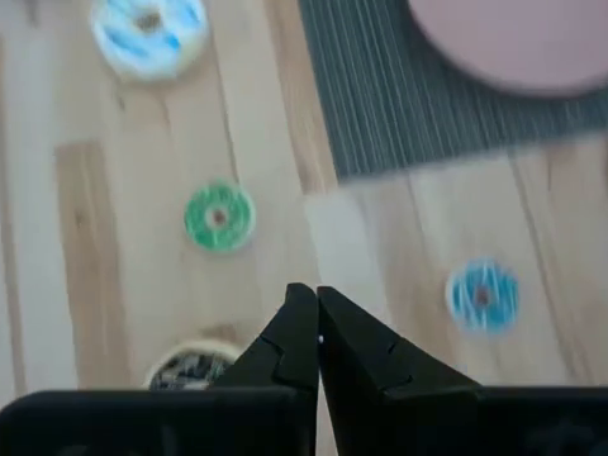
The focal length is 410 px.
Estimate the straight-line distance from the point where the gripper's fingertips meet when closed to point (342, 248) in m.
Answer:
0.19

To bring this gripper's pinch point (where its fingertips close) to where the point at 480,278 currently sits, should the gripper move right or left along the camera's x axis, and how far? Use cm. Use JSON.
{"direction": "right", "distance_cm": 11.4}

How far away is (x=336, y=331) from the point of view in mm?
81

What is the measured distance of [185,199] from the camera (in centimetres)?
29.3

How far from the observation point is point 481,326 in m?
0.28

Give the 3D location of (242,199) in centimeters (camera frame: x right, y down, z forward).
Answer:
(-4.2, -1.9, 27.8)

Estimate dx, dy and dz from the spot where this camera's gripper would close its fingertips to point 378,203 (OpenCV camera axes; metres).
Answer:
(0.050, -0.037, 0.192)

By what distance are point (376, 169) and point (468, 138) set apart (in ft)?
0.24

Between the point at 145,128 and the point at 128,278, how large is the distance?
11.1 centimetres

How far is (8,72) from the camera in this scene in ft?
0.98

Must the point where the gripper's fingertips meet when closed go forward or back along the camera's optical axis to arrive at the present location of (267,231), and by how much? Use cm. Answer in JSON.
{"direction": "forward", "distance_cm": 18.4}

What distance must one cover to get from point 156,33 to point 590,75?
1.001 ft

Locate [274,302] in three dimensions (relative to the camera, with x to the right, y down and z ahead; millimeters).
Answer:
(-21, 52, 286)

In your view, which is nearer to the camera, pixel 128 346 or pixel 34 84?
pixel 128 346

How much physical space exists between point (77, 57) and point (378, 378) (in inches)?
13.48

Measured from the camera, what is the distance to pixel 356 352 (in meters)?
0.07

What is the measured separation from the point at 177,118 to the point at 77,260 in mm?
126

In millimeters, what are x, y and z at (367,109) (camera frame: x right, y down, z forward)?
(47, -88, 312)

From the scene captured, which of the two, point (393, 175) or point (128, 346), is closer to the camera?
point (128, 346)

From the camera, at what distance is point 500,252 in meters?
0.30

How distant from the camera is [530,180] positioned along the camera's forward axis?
31.1 centimetres

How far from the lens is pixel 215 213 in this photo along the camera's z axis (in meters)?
0.28

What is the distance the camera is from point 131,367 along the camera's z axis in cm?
27.2

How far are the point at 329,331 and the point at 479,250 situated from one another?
0.811ft
